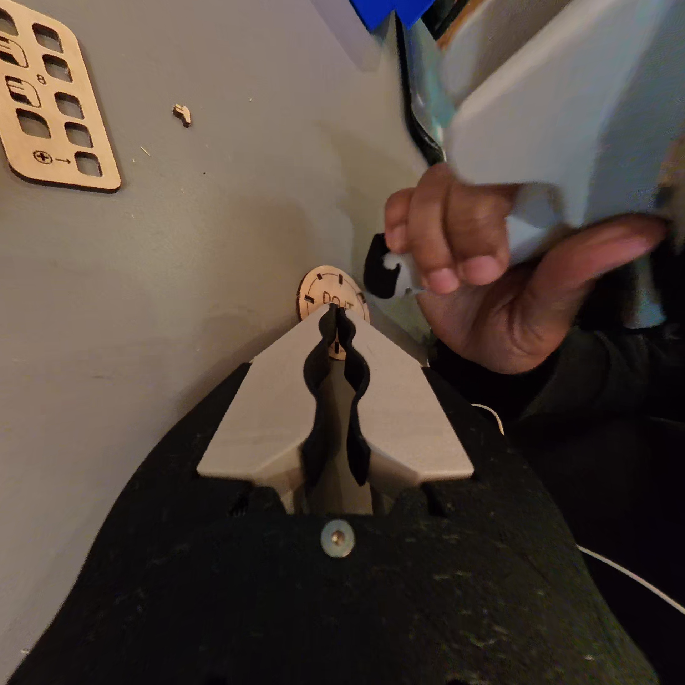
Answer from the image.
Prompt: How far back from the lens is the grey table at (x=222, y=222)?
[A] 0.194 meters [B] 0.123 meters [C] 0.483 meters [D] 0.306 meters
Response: [B]

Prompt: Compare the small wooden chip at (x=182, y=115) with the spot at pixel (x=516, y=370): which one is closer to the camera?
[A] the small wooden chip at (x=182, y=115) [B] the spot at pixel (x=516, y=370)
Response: [A]

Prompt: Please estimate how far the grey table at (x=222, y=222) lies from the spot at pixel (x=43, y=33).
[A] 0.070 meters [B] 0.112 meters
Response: [A]

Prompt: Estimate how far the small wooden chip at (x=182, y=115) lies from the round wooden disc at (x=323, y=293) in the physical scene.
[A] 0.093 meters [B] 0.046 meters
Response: [A]

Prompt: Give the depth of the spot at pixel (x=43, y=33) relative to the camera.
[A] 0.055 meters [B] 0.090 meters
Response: [B]

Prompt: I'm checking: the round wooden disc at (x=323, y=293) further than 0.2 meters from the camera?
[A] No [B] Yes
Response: [A]

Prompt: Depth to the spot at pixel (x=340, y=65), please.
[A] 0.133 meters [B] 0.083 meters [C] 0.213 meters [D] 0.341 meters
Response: [C]

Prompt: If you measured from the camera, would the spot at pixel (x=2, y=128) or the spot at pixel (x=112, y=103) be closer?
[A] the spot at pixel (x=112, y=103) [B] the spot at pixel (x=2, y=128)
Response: [B]

